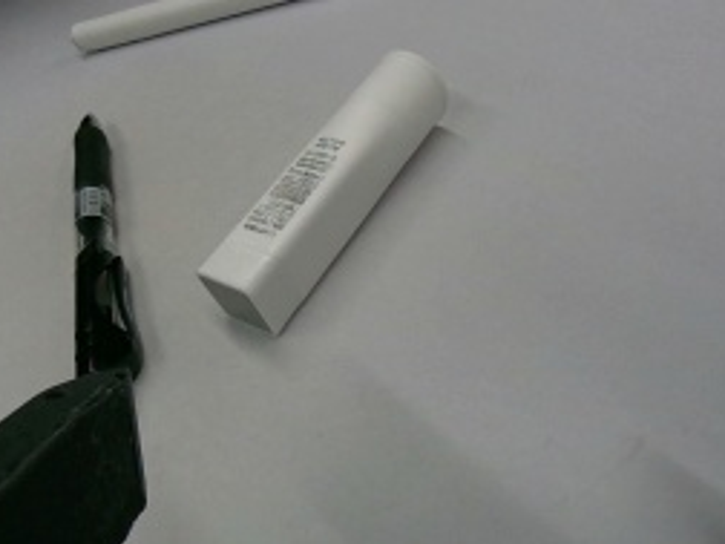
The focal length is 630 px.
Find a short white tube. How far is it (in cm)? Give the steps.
Position in the image: (266, 266)
Opposite edges: (294, 159), (361, 217)
Size in the image = √((361 - 294)² + (217 - 159)²) = 89 px
True size ≈ 2.3 cm
Distance = focal length · true size / size in the image = 630 · 2.3 / 89 = 16.3 cm
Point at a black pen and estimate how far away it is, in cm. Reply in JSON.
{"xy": [107, 335], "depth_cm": 16.4}
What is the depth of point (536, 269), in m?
0.152
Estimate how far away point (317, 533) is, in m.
0.126
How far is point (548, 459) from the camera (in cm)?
12.3
